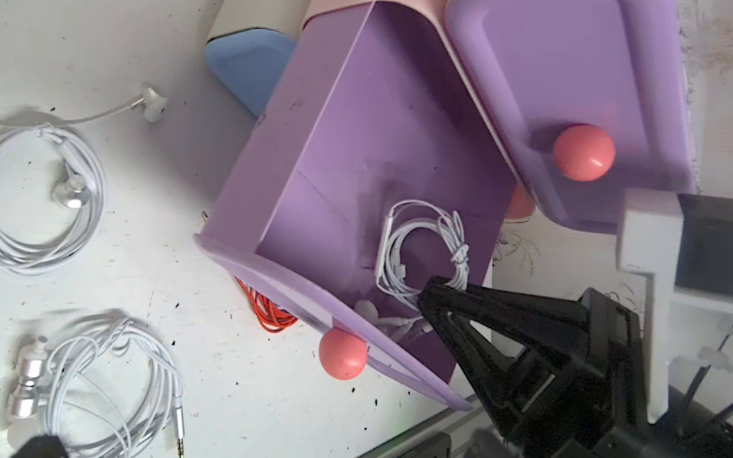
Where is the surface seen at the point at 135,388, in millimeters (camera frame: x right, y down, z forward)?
(-127, 82, 275)

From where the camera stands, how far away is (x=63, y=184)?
8.73 inches

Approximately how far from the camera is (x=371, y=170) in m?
0.316

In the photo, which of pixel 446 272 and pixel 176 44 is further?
pixel 446 272

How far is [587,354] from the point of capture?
0.933ft

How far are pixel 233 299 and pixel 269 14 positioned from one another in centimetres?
17.1

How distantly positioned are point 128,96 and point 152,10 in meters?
0.050

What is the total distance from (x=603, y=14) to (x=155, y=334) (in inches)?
10.04

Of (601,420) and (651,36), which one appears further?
(601,420)

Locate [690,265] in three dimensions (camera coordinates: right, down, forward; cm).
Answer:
(12.5, 1.1, 23.8)

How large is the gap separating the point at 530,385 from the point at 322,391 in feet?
0.596

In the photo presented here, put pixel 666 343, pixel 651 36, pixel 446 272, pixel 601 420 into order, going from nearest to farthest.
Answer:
pixel 651 36, pixel 666 343, pixel 601 420, pixel 446 272

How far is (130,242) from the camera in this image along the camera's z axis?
0.861ft

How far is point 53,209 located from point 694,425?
0.313 meters

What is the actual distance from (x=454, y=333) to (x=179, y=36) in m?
0.226

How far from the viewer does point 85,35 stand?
23.0 centimetres

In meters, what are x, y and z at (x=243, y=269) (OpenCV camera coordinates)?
(-0.051, 0.015, 0.207)

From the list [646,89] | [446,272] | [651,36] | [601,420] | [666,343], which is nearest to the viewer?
[651,36]

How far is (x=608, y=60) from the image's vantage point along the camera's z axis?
214mm

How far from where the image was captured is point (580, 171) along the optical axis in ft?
0.836

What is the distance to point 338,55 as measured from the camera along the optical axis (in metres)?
0.216

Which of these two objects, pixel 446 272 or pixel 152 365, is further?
pixel 446 272

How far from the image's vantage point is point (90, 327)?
24.6 centimetres
